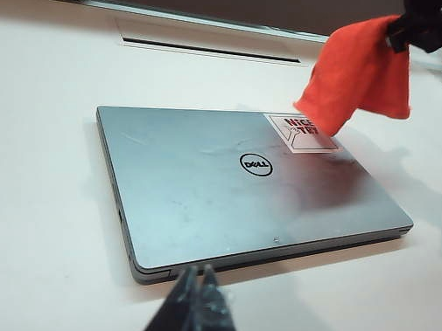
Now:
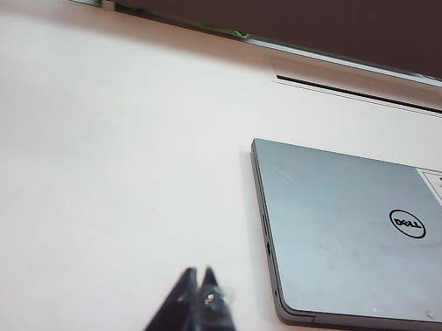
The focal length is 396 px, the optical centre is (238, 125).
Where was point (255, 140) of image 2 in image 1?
[98, 108]
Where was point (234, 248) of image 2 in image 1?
[82, 224]
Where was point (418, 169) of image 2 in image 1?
[265, 114]
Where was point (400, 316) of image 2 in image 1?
[251, 248]
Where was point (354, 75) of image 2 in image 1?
[204, 32]
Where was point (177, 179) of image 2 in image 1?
[7, 164]
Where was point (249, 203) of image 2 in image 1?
[97, 174]
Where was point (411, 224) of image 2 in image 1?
[260, 164]
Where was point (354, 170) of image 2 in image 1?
[205, 124]
